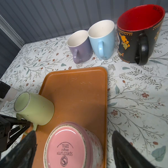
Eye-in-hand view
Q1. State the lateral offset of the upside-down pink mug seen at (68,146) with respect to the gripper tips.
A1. 8 millimeters to the left

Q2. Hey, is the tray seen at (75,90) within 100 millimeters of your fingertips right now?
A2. no

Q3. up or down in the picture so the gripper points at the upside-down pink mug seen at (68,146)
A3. down

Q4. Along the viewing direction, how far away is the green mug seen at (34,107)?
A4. 266 millimeters

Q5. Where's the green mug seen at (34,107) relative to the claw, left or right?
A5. left

